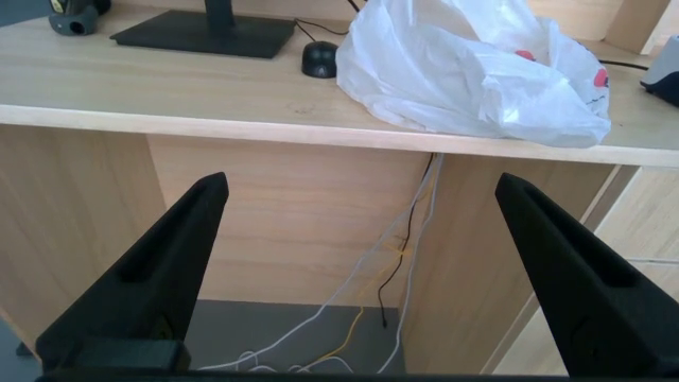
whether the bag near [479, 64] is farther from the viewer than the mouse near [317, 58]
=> no
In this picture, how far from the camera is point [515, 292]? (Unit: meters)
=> approximately 0.511 m
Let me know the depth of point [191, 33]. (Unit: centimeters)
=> approximately 49.8 cm
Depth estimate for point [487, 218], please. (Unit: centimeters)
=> approximately 59.1 cm
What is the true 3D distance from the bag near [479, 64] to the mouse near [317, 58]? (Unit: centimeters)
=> approximately 22.9 cm
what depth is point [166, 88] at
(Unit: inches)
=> approximately 14.2 in
